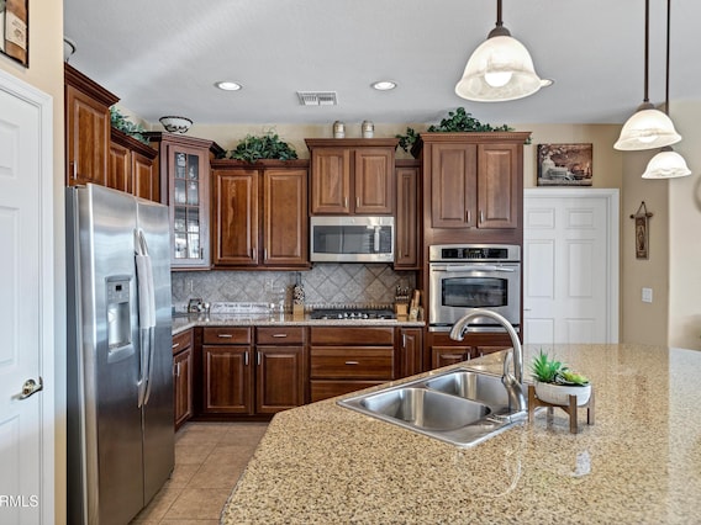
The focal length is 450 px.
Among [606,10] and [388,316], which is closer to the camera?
[606,10]

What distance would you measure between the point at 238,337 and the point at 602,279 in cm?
345

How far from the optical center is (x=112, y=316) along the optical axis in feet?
6.95

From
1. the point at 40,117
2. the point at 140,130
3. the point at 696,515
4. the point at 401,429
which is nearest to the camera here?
the point at 696,515

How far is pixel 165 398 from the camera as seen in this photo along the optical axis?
2671 millimetres

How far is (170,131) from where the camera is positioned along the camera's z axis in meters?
3.94

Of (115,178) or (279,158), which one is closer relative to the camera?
(115,178)

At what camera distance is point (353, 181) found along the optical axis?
397 centimetres

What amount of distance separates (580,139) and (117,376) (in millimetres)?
4331

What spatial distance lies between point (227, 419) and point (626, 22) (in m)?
3.97

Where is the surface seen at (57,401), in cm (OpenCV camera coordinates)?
(-123, 58, 187)

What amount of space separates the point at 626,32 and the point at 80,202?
305cm

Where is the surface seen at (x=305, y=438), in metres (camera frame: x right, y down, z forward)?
(-0.13, 0.52, 1.31)

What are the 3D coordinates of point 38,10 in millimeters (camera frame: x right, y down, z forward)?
(-1234, -999, 1761)

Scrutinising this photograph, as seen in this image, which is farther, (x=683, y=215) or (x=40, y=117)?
(x=683, y=215)

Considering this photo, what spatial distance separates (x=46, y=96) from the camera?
179cm

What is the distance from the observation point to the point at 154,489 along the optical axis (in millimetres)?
2532

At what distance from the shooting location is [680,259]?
145 inches

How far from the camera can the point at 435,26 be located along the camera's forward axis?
2521mm

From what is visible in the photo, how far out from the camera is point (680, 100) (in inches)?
145

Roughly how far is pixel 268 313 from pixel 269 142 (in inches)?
63.3

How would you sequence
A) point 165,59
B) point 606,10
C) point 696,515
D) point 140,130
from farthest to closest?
point 140,130
point 165,59
point 606,10
point 696,515

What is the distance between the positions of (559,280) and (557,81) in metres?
1.91
